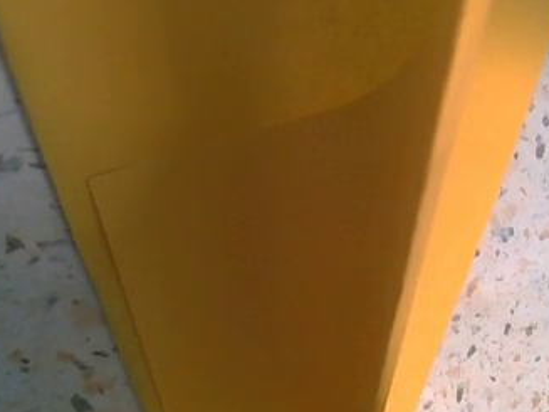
Question: For this image, determine the depth of pixel (x=506, y=74). Use centimeters.
Answer: 11.8 centimetres

Question: Distance of pixel (x=183, y=137) from the lens in centimeters?
Answer: 9.1 centimetres

Question: Is it more than 8.2 centimetres from the camera to pixel (x=410, y=298)? Reply YES or NO.
Answer: YES

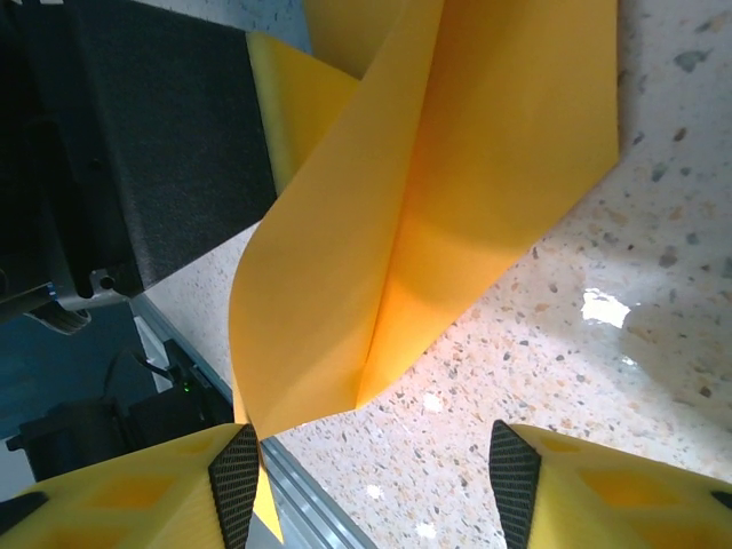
Question: For this image, determine the depth of pixel (x=310, y=18). Use centimeters.
Answer: 14.2 centimetres

Question: Distance of pixel (x=558, y=256) from the lens in centimeters?
Answer: 10.2 centimetres

Question: Is it more than 5.7 centimetres from the camera to pixel (x=476, y=326)? Reply YES or NO.
Answer: YES

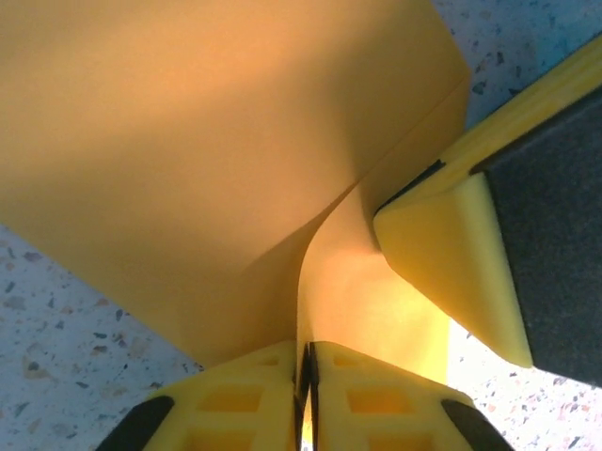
Question: For this image, determine the depth of pixel (x=174, y=84). Use centimeters.
Answer: 7.5 centimetres

Question: Distance of pixel (x=248, y=316) from the lens in centimeters?
Answer: 8.8 centimetres

Question: Is it more than 4.4 centimetres from the camera to pixel (x=261, y=269)? Reply YES or NO.
Answer: YES

